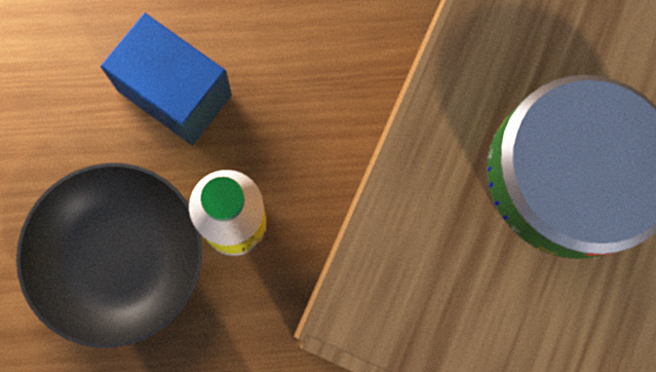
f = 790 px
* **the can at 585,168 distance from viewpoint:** 36.5 cm
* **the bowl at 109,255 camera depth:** 65.5 cm
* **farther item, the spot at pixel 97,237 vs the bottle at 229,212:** the spot at pixel 97,237
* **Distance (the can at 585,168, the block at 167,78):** 35.9 cm
